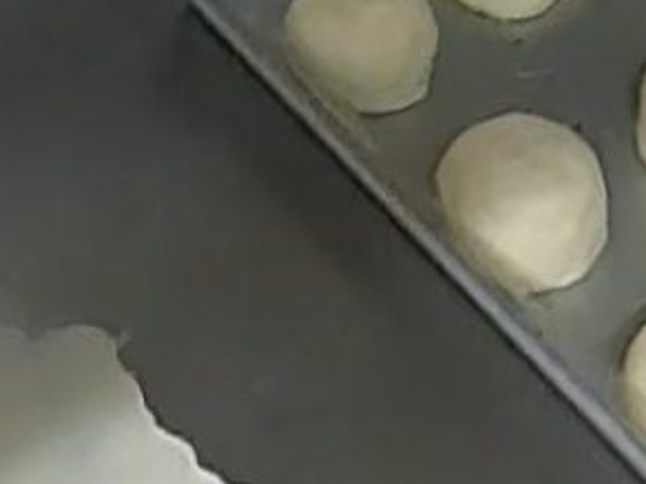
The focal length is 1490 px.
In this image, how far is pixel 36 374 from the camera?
0.59 m

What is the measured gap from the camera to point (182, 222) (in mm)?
831

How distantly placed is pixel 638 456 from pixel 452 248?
126 mm

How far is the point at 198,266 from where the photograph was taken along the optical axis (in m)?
0.84

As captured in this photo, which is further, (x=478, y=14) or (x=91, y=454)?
(x=478, y=14)

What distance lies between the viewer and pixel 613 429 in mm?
511

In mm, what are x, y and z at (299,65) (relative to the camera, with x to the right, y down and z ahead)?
(-10, -79, 660)

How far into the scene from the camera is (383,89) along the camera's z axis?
0.67 m

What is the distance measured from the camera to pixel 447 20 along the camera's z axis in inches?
27.75

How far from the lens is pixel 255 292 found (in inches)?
32.89

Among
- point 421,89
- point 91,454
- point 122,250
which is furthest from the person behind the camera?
point 122,250

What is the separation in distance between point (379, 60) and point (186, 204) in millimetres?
205

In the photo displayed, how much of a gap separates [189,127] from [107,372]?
0.25 m

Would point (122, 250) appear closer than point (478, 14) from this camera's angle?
No

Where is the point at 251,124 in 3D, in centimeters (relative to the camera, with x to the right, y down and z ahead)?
(-3.9, -6.3, 79.8)

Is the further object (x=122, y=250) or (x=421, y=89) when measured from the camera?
(x=122, y=250)

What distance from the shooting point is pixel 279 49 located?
0.66 meters

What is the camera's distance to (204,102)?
2.626 feet

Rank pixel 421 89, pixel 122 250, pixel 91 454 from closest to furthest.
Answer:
pixel 91 454 < pixel 421 89 < pixel 122 250

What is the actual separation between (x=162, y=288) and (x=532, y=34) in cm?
26.9

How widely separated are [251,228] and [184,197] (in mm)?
41

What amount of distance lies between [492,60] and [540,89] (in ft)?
0.10

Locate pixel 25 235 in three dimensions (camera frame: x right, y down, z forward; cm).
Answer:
(-16.9, -0.4, 84.7)
